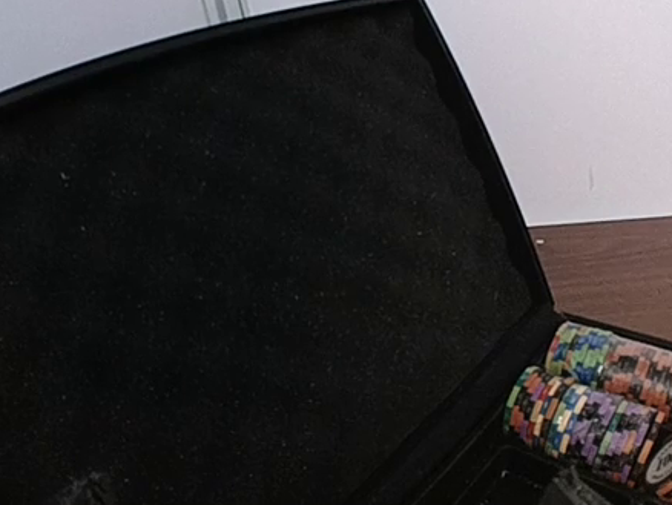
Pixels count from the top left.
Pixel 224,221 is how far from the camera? Approximately 186 millimetres
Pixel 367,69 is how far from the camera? Approximately 236 millimetres
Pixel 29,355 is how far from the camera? Approximately 139 millimetres
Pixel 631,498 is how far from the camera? Approximately 181 millimetres
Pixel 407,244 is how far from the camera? Approximately 240 millimetres
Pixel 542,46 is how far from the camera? Approximately 407 millimetres
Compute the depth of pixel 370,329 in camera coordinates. Approximately 222 millimetres
